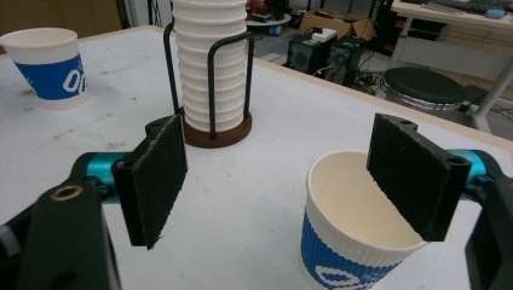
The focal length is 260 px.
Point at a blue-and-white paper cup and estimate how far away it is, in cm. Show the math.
Pixel: (41, 48)
Opposite edges: (36, 30), (52, 108)
Span in the image = sqrt((52 - 36)^2 + (108 - 30)^2) = 80 px
Physical span: about 10.5 cm
Distance = focal length * physical span / span in the image = 260 * 10.5 / 80 = 34.1 cm
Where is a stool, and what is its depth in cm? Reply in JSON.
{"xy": [418, 87], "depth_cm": 100.5}
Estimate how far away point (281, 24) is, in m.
2.890
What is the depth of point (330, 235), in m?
0.146
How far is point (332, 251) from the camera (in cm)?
15.4
